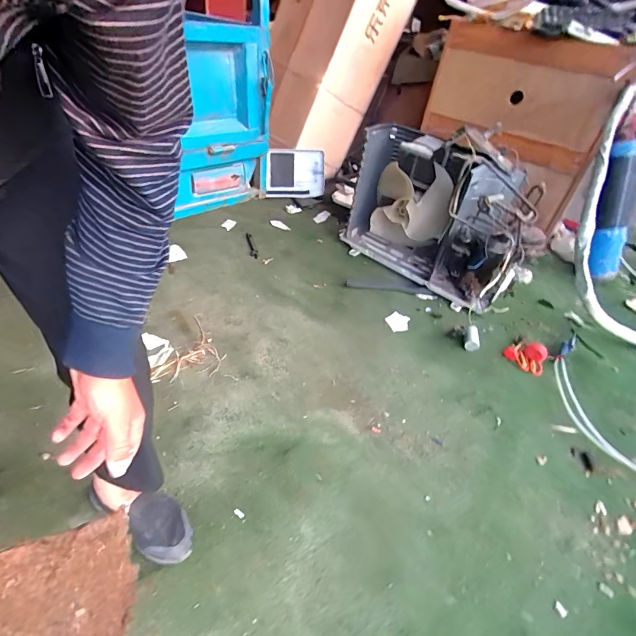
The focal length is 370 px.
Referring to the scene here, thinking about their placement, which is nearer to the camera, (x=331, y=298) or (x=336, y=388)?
(x=336, y=388)

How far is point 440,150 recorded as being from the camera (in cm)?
158.0

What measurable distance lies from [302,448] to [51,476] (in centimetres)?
62.6

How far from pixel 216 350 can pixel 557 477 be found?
3.709 feet

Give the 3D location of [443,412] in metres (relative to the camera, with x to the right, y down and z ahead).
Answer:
(0.405, 0.306, 1.191)

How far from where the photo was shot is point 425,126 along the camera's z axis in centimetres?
222.9

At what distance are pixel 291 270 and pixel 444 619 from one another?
135.4cm

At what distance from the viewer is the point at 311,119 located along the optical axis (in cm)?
230.6

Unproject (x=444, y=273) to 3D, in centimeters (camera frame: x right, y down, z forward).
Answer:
(59.4, -21.1, 173.7)

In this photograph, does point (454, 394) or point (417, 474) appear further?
point (454, 394)

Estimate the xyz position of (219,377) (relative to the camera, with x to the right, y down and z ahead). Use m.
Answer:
(-0.314, 0.188, 1.173)

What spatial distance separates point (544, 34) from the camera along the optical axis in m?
1.681

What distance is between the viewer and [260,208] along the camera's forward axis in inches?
86.70

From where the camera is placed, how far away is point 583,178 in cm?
183.2

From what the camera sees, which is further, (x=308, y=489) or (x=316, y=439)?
(x=316, y=439)

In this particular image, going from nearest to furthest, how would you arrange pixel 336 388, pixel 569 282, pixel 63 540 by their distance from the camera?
1. pixel 63 540
2. pixel 336 388
3. pixel 569 282

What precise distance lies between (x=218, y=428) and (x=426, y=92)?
7.584 feet

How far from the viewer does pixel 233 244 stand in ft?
6.297

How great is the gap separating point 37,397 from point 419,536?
1.117 metres

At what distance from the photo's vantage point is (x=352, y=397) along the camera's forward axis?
119.6 cm

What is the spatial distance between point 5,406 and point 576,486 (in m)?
1.655

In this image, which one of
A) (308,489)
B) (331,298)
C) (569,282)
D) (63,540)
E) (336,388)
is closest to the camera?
(63,540)

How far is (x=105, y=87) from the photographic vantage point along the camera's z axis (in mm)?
276
